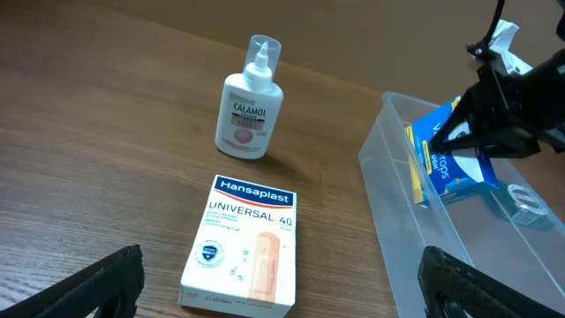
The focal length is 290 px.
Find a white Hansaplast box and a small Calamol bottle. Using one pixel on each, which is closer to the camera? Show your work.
White Hansaplast box: at (238, 281), depth ≈ 20.3 cm
Small Calamol bottle: at (252, 95), depth ≈ 28.7 cm
Depths: 20.3 < 28.7
Closer to the camera: white Hansaplast box
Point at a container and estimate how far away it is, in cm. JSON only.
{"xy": [499, 230], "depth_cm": 30.1}
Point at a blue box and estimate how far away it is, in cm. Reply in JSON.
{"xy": [460, 169], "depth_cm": 29.8}
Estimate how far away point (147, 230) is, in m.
0.250
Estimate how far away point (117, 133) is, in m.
0.323
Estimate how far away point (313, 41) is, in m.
0.567
